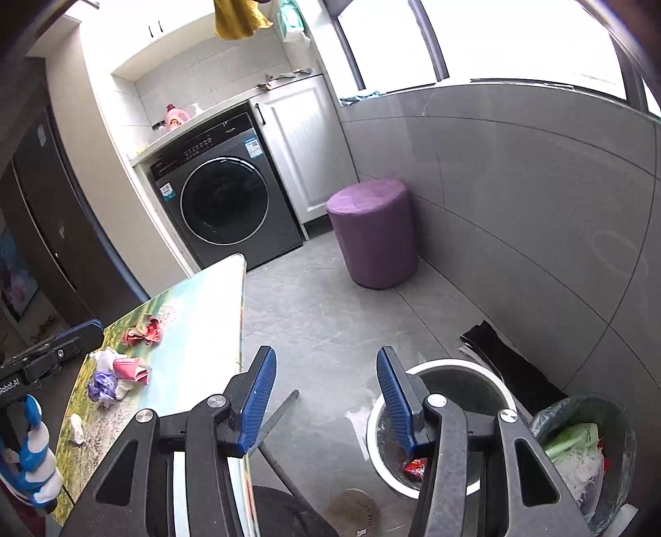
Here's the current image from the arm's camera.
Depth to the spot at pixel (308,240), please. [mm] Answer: Roughly 1503 mm.
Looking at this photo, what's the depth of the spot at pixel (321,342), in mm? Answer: About 888 mm from the camera.
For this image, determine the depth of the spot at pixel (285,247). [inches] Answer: Close to 56.7 in.
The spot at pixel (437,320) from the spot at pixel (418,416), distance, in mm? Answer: Just about 801 mm.
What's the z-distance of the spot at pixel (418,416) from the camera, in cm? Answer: Roughly 7.0 cm.
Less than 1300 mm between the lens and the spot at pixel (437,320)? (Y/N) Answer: Y
